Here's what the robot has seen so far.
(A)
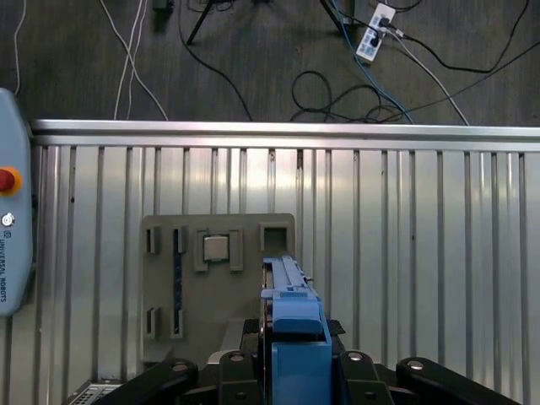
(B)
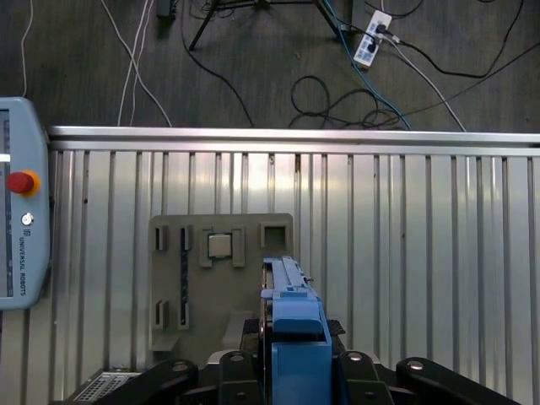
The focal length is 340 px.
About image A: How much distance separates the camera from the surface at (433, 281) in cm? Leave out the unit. 46.8
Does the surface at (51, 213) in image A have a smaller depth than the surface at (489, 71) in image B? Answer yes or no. Yes.
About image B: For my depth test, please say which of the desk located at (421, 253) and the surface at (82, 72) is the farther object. surface at (82, 72)
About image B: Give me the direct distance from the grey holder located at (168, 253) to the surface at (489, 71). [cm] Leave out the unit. 154.8
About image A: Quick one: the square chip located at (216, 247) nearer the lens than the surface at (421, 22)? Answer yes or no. Yes.
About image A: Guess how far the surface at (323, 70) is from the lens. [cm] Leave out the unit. 133.3
